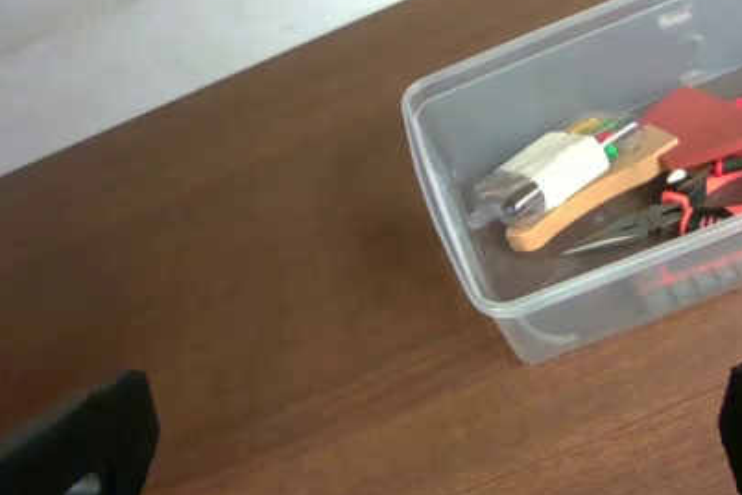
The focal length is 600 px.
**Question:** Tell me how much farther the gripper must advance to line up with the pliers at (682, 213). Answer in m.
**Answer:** 0.269 m

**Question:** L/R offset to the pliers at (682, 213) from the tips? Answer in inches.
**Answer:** 6.1 in right

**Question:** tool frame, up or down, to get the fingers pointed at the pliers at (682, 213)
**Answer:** down

